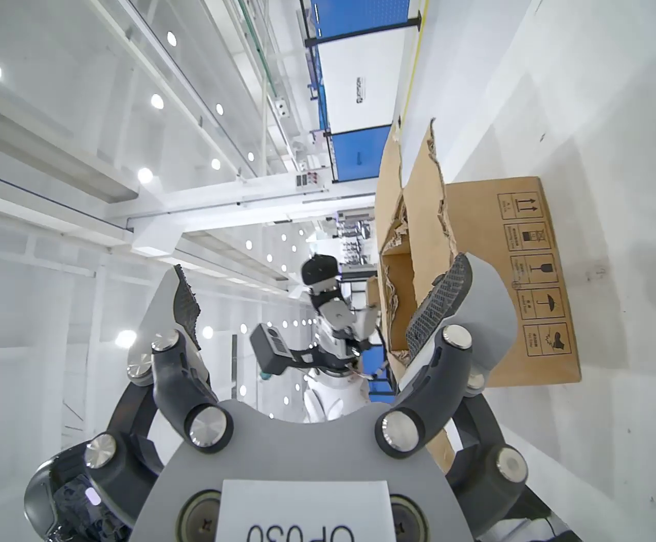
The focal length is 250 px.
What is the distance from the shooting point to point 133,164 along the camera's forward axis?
313.4 cm

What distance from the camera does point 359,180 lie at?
468.9 cm

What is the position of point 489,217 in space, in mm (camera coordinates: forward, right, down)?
(274, 180, -60)

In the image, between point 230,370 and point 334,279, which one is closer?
point 334,279

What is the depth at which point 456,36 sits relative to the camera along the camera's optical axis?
4.971ft

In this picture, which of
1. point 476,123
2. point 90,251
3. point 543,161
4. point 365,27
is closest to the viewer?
point 543,161

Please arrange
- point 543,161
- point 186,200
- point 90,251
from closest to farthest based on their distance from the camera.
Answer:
point 543,161 → point 90,251 → point 186,200

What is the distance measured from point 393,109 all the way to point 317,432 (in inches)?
162.71

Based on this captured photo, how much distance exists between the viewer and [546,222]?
0.864 feet

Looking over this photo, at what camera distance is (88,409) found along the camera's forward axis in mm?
2830

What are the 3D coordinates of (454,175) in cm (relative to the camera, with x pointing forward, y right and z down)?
(49.6, 25.6, -19.6)

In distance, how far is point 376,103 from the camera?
323.0 centimetres

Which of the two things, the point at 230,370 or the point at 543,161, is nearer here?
the point at 543,161

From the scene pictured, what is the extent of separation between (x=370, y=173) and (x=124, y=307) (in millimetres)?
4745

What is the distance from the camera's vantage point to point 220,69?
396.0cm

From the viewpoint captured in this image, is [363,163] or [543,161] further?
[363,163]

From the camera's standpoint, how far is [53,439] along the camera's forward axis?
237.2 centimetres

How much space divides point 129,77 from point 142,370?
4.76m

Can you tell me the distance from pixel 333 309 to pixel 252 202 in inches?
169.46

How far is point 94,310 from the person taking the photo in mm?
3026

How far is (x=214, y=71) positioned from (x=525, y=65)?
5.45m

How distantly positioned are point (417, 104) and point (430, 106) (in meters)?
0.43

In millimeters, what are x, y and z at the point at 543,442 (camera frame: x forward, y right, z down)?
(286, 263, 209)
